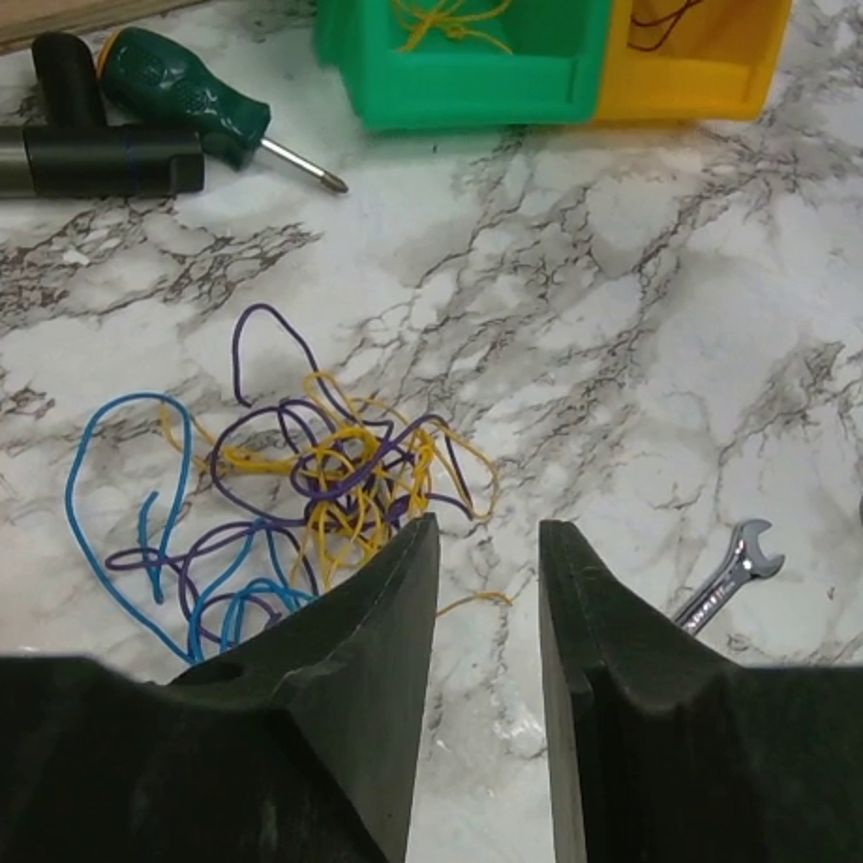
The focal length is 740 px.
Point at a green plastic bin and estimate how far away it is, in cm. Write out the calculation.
Position in the image: (447, 83)
Edges: (321, 59), (603, 59)
Span in pixels = 603 - 321 = 282 px
Physical span: about 13.1 cm
Distance = focal length * physical span / span in pixels = 740 * 13.1 / 282 = 34.4 cm
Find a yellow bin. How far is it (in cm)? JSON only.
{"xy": [693, 64], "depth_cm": 37.7}
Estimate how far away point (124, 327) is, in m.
0.267
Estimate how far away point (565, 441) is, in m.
0.334
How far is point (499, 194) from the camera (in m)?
0.361
